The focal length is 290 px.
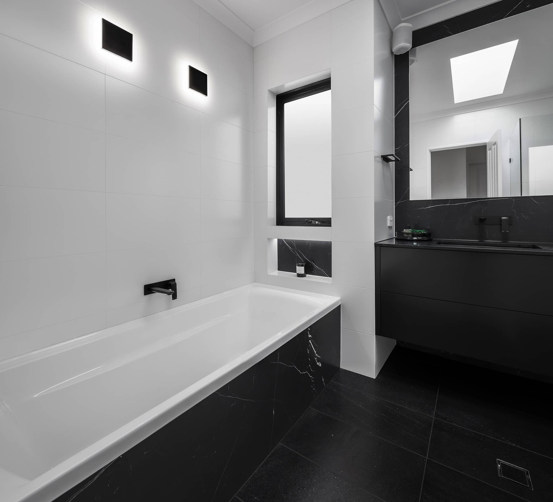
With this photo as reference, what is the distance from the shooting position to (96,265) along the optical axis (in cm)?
152

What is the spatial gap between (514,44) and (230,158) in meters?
2.07

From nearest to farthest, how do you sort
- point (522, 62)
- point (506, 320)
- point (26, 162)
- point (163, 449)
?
point (163, 449)
point (26, 162)
point (506, 320)
point (522, 62)

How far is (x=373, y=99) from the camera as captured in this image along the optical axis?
6.33 ft

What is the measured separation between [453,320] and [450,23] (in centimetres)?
212

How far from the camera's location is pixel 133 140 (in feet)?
5.41

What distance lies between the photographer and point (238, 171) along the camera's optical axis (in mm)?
2422

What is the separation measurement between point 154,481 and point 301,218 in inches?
81.6

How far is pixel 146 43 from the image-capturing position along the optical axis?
1.69 meters

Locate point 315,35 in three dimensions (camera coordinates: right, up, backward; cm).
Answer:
(29, 161, -219)

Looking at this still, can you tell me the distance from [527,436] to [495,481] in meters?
0.42

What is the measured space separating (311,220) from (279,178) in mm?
496

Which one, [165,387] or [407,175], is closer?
[165,387]

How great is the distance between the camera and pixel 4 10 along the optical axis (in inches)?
46.8

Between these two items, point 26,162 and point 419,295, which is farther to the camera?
point 419,295

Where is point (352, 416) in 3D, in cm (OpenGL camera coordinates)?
(43, -93, -164)

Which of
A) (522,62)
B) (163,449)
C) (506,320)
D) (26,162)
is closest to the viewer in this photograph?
(163,449)

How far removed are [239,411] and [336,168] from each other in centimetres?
166

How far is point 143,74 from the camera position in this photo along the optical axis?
5.52ft

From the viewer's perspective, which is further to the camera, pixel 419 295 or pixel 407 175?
pixel 407 175

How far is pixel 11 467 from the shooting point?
99 cm

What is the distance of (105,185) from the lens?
5.02 feet

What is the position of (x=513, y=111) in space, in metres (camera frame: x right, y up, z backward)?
(1.57, 0.93, -1.94)
